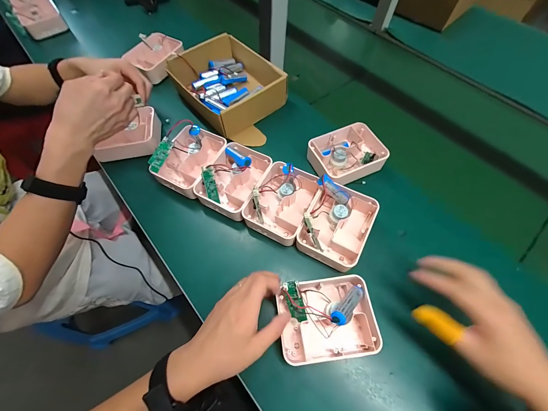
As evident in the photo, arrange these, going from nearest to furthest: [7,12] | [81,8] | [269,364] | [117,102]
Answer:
[269,364]
[117,102]
[7,12]
[81,8]

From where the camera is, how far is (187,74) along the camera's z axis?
1.866 ft

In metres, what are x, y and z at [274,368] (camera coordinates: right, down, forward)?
(0.001, 0.224, 0.339)

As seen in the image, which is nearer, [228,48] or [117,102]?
[117,102]

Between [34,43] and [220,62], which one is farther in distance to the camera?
[34,43]

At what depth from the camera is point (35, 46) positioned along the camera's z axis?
2.260 ft

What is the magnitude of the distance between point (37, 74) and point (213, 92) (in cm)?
39.9

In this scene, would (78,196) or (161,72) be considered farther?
(161,72)

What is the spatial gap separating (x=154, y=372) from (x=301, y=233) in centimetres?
26.8

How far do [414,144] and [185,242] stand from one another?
21.60 inches

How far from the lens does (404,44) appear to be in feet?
2.41

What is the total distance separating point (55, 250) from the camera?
38.1 cm

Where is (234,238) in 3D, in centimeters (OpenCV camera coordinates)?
(-6.9, 5.8, 43.4)

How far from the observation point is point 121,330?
859mm

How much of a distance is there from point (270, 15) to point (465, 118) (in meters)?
0.61

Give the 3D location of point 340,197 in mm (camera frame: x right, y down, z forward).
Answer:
(113, -13, 418)

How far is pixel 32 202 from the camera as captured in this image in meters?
0.34

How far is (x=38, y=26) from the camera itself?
2.257 ft

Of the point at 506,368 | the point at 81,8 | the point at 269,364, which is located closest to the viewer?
the point at 506,368

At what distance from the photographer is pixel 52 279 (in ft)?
1.69

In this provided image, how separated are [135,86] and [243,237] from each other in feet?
1.27

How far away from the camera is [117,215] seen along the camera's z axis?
66.7cm

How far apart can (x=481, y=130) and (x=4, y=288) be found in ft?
3.37
